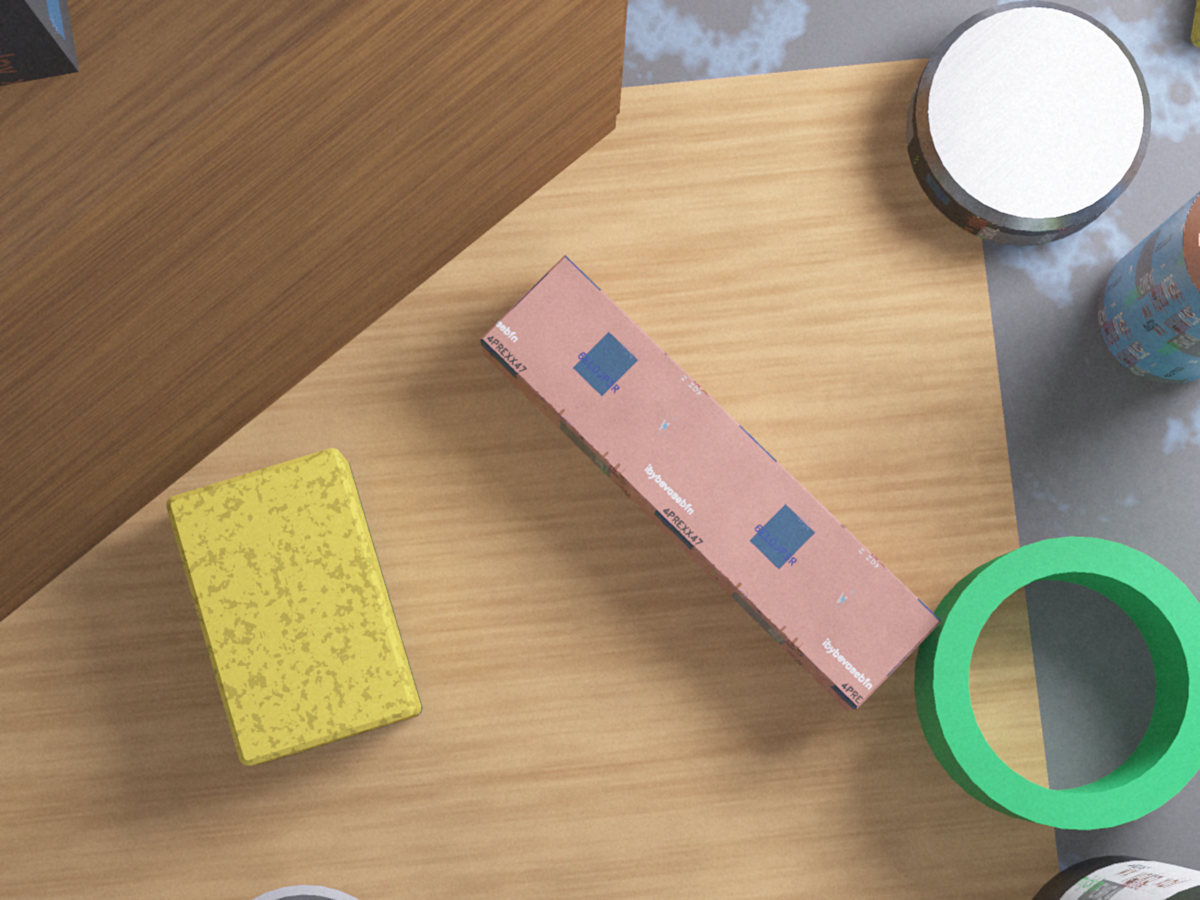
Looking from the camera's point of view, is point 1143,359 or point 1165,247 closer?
point 1165,247

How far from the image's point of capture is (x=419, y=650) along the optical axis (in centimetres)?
87.6

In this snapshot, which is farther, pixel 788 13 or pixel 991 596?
pixel 788 13

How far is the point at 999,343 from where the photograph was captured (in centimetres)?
89.1

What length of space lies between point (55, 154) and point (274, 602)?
0.31m

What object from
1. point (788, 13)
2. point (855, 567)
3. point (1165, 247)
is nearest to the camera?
point (1165, 247)

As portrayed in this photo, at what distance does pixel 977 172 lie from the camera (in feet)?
2.83

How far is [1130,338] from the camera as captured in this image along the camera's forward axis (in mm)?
856

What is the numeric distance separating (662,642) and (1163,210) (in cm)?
24.6

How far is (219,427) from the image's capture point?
85.5 cm

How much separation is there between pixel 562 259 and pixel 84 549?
202mm

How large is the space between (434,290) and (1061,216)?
22.9cm

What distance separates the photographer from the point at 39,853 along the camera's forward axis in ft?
2.84

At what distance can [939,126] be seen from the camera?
0.86 meters

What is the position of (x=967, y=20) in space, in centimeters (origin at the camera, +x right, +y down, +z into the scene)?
(13.3, -15.5, 87.2)

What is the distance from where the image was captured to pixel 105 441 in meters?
0.75

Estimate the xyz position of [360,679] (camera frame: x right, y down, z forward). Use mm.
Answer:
(-83, 79, 836)

